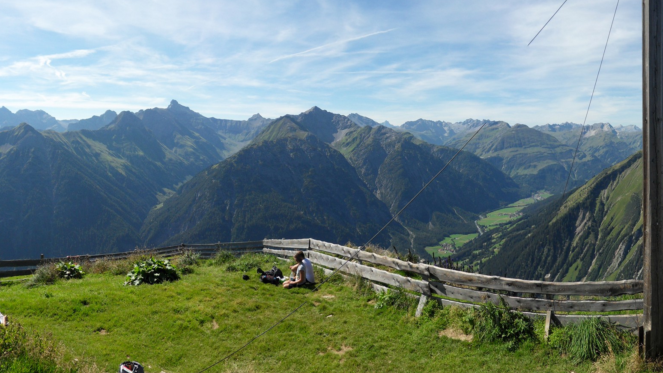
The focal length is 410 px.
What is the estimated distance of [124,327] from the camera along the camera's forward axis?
12.7 m

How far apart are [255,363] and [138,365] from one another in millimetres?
2828

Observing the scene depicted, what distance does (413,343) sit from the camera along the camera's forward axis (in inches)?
439

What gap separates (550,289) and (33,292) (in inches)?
685

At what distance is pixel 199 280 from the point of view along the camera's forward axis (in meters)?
17.3

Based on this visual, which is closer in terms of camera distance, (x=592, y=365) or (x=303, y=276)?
(x=592, y=365)

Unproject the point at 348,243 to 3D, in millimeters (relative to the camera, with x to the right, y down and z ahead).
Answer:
(791, 2597, 18656)

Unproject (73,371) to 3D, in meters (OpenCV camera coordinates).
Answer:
(-4.82, 3.47, 7.97)

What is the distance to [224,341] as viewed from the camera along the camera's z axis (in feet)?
40.1

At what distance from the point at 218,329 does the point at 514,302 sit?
8725 millimetres

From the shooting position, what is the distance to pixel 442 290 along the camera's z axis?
12.3 meters

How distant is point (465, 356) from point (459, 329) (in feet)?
3.84

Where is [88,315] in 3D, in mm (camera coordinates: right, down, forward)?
(-7541, 4051, 13261)

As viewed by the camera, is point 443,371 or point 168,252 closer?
point 443,371

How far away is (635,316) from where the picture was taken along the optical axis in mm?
9173

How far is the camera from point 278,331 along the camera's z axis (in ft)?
41.4

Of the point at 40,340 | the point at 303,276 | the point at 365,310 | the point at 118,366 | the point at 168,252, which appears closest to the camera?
the point at 40,340

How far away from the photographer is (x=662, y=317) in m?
8.14

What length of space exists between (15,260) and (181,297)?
9.99m

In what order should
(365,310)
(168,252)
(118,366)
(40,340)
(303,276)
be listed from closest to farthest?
(40,340), (118,366), (365,310), (303,276), (168,252)

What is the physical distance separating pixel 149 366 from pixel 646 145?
498 inches

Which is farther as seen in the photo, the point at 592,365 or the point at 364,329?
the point at 364,329

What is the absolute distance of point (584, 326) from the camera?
943cm
